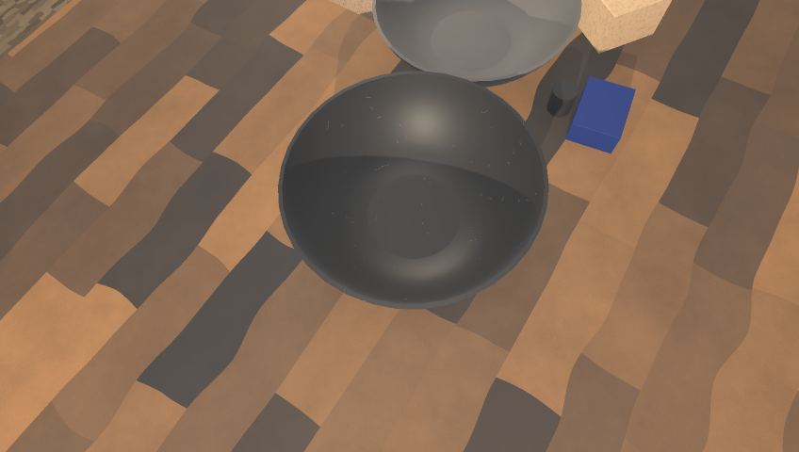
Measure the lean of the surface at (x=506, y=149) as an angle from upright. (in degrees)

27 deg

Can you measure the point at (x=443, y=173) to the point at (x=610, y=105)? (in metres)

0.152 metres

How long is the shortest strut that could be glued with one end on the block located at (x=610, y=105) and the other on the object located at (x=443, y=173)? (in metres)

0.068 metres

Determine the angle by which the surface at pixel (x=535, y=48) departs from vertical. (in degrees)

49 deg

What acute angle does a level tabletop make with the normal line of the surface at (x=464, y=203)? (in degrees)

77 deg

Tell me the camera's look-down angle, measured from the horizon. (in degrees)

66 deg

